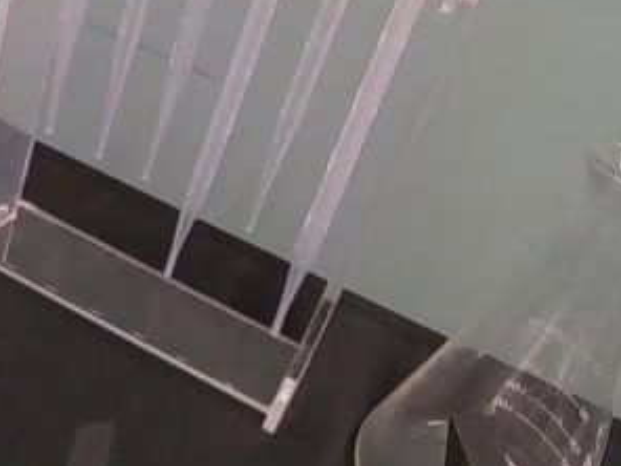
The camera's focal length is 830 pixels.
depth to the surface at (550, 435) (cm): 27.0
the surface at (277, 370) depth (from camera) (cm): 35.5
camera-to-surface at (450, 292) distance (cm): 70.5
